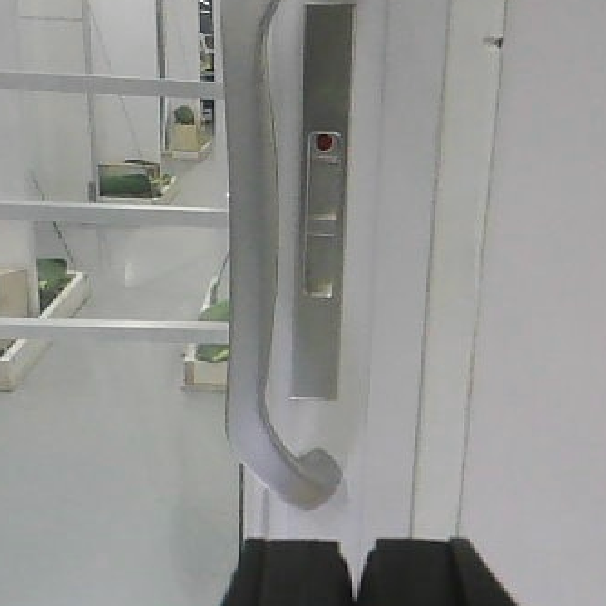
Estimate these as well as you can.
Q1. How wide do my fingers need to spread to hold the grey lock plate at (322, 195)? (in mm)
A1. about 25 millimeters

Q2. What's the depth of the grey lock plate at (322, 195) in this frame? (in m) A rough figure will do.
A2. about 0.50 meters

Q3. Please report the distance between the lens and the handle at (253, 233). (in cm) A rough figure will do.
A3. about 44 centimeters

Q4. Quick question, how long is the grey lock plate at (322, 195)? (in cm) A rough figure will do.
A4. about 22 centimeters

